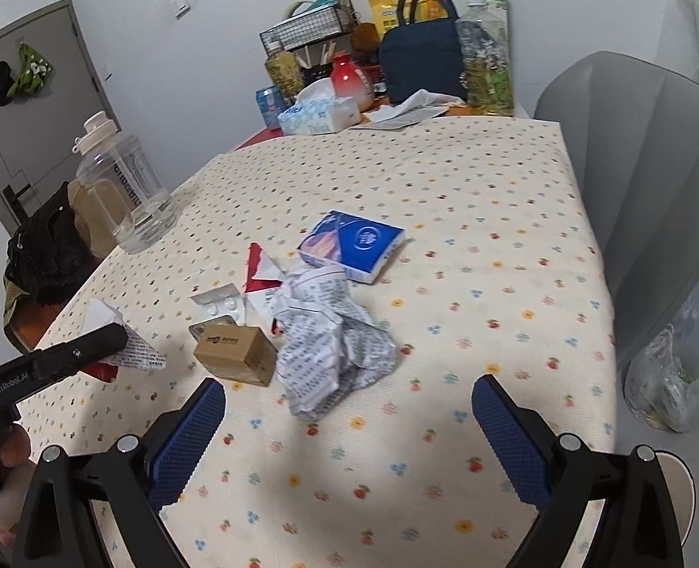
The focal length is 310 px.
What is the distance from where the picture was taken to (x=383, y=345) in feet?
0.545

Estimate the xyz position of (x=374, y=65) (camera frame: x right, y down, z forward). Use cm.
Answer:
(7.1, -61.9, 72.8)

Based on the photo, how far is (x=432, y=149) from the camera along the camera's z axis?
37.8 cm

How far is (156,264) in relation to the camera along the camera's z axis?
35.5 centimetres

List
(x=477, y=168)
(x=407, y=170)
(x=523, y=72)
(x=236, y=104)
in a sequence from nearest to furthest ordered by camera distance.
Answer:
(x=477, y=168) < (x=407, y=170) < (x=523, y=72) < (x=236, y=104)

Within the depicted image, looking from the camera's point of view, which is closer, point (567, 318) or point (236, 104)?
point (567, 318)

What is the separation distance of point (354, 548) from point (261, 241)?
28.3 centimetres

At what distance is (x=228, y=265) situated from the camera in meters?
0.301

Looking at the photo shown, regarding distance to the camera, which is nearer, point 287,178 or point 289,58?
point 287,178

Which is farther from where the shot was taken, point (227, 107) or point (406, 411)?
point (227, 107)

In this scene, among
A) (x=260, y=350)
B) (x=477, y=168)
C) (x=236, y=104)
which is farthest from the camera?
(x=236, y=104)

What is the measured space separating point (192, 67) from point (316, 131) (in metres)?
0.941

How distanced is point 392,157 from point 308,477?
0.375 metres

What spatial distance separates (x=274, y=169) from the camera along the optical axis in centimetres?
46.3

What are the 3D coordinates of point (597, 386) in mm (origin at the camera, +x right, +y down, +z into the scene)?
(142, 58, 130)

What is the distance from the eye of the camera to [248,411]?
0.179 m

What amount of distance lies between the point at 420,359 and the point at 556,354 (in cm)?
8.5

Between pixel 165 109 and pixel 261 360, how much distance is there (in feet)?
5.008

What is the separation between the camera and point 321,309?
0.517 feet

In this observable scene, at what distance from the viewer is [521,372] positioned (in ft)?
0.503

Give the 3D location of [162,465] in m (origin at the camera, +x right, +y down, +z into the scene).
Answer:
(-0.049, 0.047, 0.061)

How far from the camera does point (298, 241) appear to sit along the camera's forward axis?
11.67 inches

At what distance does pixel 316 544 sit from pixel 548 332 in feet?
0.584
